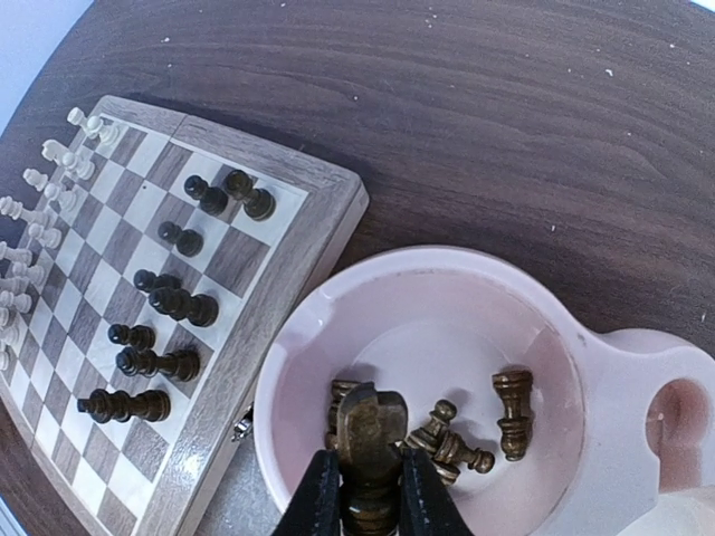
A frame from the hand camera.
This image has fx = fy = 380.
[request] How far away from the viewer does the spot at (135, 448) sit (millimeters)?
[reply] Maybe 174 mm.
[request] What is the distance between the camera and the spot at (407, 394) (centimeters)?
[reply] I'd estimate 17 cm.
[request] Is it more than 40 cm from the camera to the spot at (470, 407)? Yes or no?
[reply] no
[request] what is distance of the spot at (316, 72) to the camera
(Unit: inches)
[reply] The spot at (316, 72) sits about 10 in away.
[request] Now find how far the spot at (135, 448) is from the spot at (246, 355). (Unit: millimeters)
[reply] 97 mm
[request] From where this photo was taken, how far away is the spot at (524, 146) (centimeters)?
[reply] Depth: 20 cm.
